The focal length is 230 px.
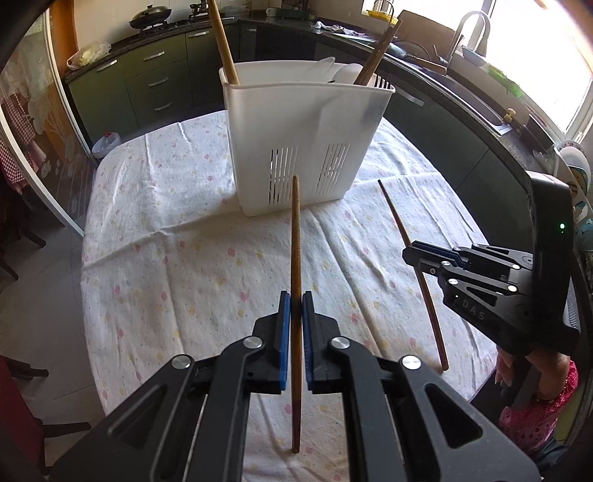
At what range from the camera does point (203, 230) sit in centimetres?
24.4

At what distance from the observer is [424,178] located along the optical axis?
333mm

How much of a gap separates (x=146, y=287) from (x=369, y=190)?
0.304m

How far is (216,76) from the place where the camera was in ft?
4.366

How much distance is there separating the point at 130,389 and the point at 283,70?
339mm

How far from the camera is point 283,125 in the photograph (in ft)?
0.524

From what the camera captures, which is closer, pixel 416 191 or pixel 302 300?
pixel 302 300

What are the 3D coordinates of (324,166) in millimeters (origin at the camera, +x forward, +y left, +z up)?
(218, -29, 76)

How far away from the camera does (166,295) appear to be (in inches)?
7.98

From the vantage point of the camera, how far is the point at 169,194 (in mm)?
265

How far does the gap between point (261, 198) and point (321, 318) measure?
0.539 ft

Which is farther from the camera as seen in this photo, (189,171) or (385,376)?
(189,171)

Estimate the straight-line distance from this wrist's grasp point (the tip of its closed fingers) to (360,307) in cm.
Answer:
11.9

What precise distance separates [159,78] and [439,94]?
166.0 centimetres

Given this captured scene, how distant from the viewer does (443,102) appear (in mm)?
457

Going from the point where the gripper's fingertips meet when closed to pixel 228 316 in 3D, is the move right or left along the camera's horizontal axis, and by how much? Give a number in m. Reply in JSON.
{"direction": "left", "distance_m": 0.063}

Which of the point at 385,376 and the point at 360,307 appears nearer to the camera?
the point at 385,376

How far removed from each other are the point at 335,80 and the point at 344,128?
5.9 centimetres

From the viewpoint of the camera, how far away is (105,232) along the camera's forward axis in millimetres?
225

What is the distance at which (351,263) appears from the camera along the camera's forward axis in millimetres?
243

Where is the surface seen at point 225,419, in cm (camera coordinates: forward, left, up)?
(4.5, 1.8, -4.6)

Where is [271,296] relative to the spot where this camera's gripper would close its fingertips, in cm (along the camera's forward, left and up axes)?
(8.7, 2.3, -1.7)

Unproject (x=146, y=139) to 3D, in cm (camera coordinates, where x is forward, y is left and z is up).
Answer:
(31.8, 26.7, 18.7)

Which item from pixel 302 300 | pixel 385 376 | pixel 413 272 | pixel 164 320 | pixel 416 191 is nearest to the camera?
pixel 385 376

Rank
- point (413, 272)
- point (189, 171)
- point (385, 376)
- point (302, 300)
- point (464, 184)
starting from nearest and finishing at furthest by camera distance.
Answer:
point (385, 376)
point (302, 300)
point (413, 272)
point (189, 171)
point (464, 184)

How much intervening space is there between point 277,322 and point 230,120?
14.2cm

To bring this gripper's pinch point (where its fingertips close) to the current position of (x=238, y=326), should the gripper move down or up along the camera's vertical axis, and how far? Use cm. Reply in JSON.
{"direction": "down", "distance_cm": 4.4}
